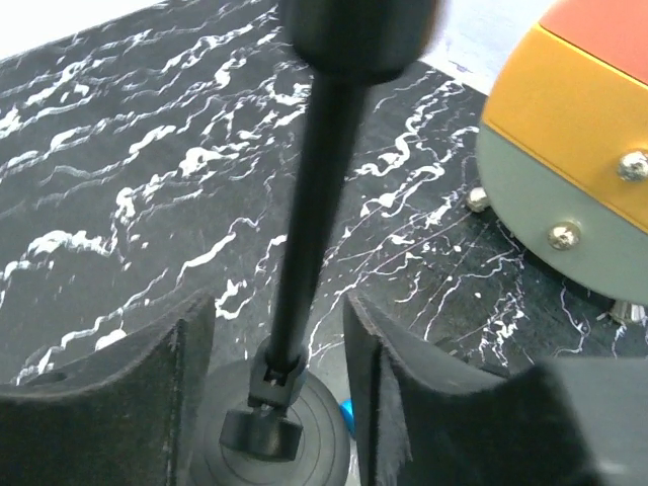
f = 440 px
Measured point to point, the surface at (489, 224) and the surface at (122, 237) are 336 mm apart.
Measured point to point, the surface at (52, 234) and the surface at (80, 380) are 327 mm apart.
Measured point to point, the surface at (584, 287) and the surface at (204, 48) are 491 mm apart.
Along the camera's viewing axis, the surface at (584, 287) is 406 mm out.
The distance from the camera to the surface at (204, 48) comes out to 534 mm.
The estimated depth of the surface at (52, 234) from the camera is 342 mm.
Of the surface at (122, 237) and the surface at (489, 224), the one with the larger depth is the surface at (489, 224).
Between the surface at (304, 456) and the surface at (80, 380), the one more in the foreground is the surface at (80, 380).
